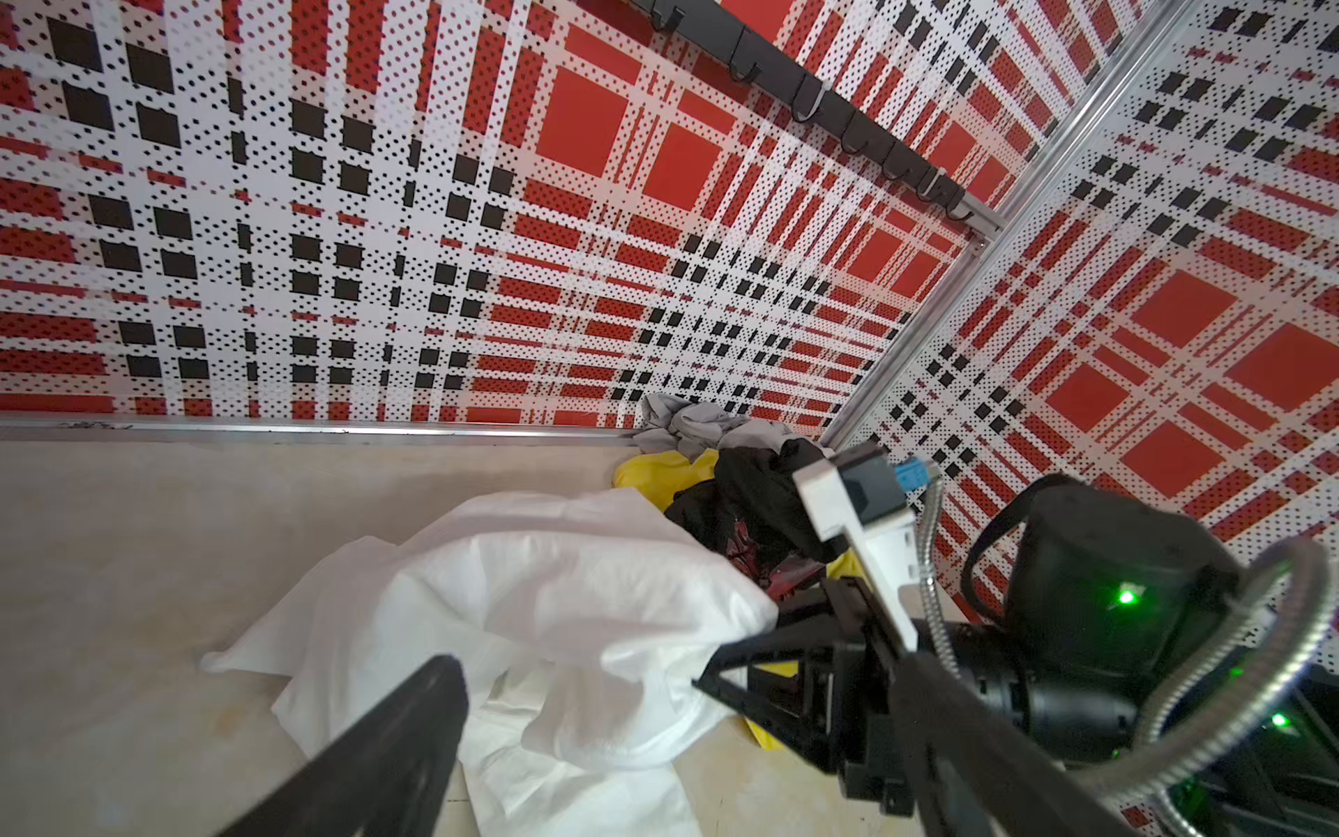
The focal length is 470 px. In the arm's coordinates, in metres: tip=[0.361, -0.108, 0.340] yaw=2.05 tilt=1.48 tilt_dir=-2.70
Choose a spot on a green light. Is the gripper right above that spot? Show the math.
Green light: at (1125, 595)
Spot straight below the gripper: below the image
Gap right in the image: about 0.182 m
Gap up in the image: about 0.061 m
Image right, in the arm's axes = (cos(yaw), sin(yaw)) = (cos(2.05), sin(2.05)) = (-0.461, 0.887)
Image up, in the arm's axes = (-sin(yaw), cos(yaw)) = (-0.887, -0.461)
Move = gap right * image right + gap up * image up = 0.182 * (-0.461, 0.887) + 0.061 * (-0.887, -0.461) = (-0.138, 0.133) m
New position = tip + move = (0.361, -0.108) + (-0.138, 0.133) = (0.223, 0.025) m
Distance to move = sqrt((-0.138)^2 + 0.133^2) = 0.192 m
Lined up (within 0.02 m)? 0.192 >= 0.02, so no
